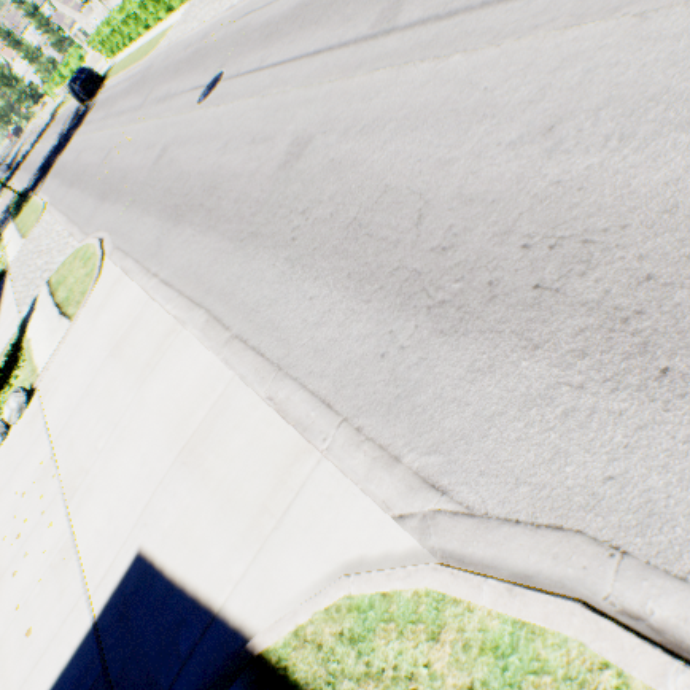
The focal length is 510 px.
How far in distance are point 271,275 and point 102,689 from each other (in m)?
4.95

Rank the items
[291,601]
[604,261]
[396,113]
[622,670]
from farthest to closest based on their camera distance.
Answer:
[396,113] > [291,601] > [604,261] > [622,670]

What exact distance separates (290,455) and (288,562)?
3.29 feet

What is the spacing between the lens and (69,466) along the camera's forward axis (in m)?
8.34

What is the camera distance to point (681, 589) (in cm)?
240

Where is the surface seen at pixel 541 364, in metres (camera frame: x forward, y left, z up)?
(3.52, -1.38, -0.15)

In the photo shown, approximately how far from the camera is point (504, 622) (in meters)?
2.77

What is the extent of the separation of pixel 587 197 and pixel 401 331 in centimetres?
184

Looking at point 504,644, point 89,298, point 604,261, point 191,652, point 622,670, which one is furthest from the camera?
point 89,298

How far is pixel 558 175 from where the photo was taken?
14.1 feet

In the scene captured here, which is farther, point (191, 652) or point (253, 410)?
point (253, 410)

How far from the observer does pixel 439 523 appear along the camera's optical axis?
135 inches

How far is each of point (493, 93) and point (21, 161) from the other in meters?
71.0

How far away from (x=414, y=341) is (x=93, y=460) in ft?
19.1

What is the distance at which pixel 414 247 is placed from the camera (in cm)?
512

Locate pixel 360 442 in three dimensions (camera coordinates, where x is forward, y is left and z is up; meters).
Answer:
(4.30, -0.14, -0.84)

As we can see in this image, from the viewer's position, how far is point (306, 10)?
12.0m

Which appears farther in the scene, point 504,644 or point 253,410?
point 253,410

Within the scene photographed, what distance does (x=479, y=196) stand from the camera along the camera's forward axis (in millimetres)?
4834

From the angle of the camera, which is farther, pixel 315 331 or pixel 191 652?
pixel 315 331

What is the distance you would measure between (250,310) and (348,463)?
314 cm

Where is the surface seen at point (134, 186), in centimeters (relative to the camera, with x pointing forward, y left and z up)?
(1514, 603, 451)

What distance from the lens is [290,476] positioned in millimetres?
4668
